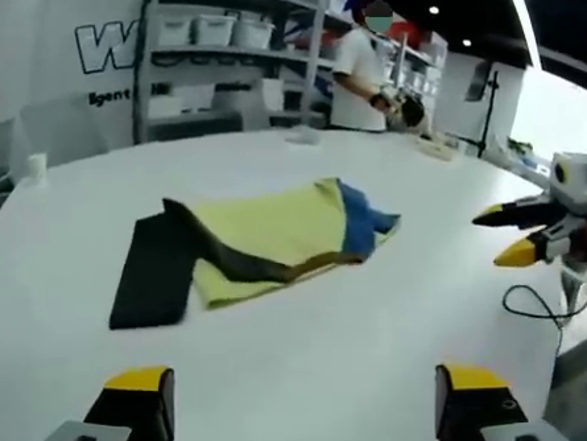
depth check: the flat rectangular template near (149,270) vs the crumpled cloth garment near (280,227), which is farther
The crumpled cloth garment, by depth.
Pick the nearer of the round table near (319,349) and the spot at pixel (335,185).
The nearer one is the round table near (319,349).
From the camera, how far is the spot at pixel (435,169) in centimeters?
It's roughly 99.8 cm from the lens.
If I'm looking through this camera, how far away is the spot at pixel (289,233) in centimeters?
Somewhere near 43.0 cm.
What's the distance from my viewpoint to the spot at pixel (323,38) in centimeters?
I'd say 270.6 cm.
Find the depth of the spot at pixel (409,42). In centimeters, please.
It's roughly 368.0 cm from the lens.
